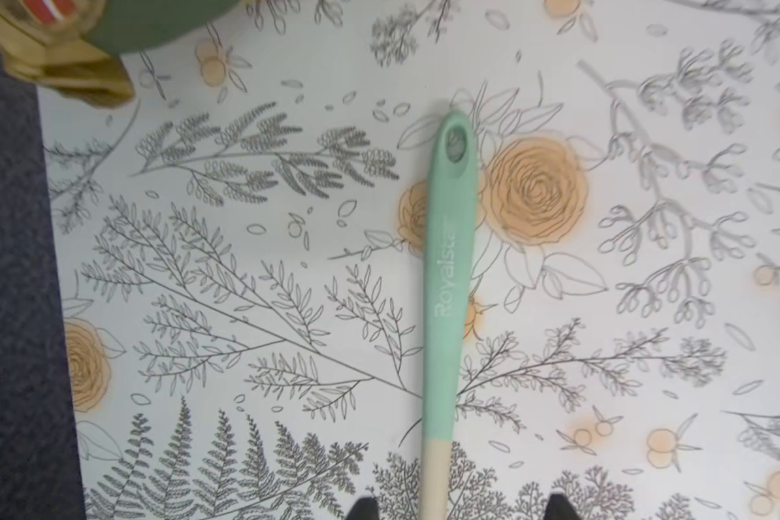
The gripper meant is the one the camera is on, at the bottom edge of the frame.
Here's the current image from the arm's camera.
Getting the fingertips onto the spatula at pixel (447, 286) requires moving 2 mm left, 7 mm up and 83 mm forward.
